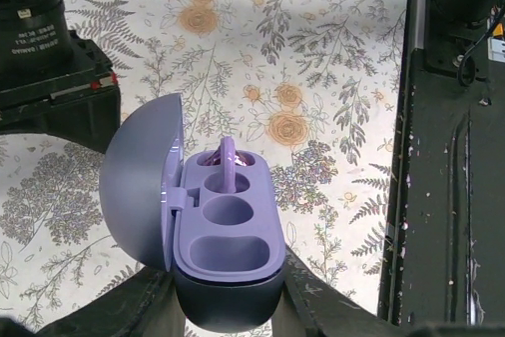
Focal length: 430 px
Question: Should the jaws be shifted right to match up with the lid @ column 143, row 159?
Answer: No.

